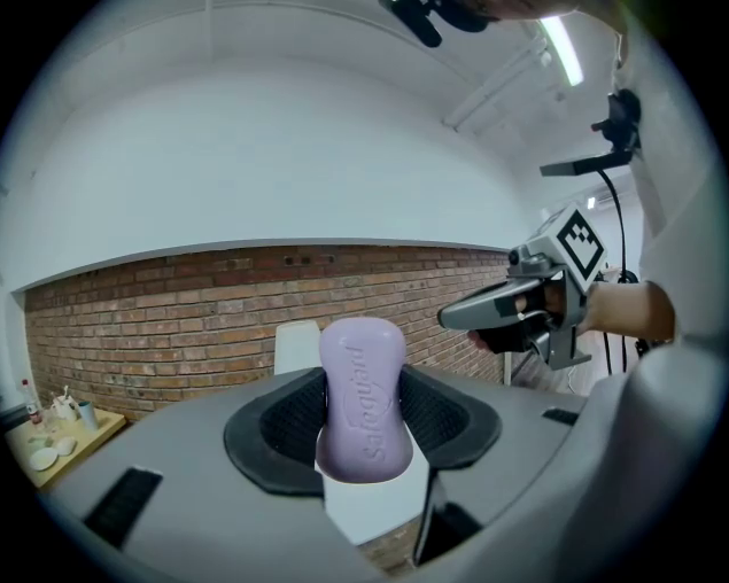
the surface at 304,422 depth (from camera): 7.3 cm
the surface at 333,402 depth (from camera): 8.7 cm
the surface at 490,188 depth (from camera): 150.5 cm
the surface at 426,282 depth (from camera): 103.0 cm
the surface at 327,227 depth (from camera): 65.0 cm
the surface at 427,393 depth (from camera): 7.1 cm
